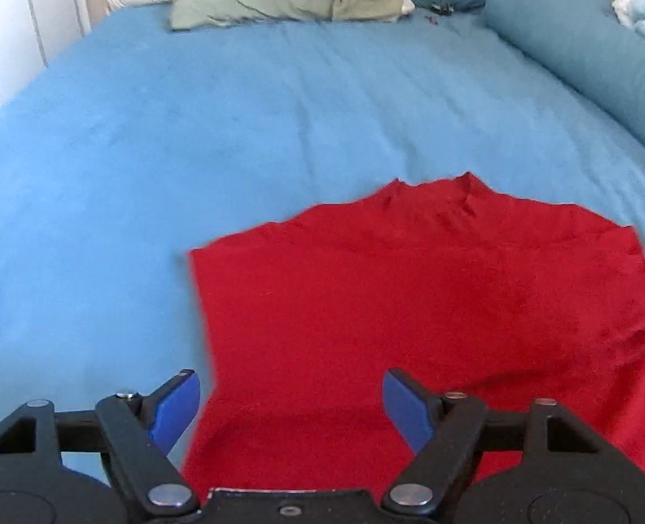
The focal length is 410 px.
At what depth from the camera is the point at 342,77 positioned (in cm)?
61.3

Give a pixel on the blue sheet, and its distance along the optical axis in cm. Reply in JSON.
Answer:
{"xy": [131, 151], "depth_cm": 44.0}

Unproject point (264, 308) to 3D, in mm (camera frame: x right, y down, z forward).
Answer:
(-40, 32, 280)

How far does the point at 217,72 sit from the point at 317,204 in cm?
41.7

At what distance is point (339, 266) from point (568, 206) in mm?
273

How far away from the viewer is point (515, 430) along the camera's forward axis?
0.089m

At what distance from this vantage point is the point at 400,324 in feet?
0.900

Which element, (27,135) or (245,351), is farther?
(27,135)

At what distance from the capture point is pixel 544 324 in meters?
0.274

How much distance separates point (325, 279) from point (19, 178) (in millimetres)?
413

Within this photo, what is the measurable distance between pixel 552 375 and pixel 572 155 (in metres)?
0.382

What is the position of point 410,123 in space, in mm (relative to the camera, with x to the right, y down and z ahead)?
(116, -179, 502)

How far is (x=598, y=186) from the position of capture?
0.433 metres

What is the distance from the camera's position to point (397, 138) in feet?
1.542

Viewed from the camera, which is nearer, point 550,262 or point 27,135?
point 550,262

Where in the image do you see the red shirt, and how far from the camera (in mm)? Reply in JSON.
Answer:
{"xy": [431, 297], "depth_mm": 290}

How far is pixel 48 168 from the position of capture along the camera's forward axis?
1.372 feet

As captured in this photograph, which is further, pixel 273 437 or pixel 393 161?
pixel 393 161

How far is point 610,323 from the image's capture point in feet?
0.896
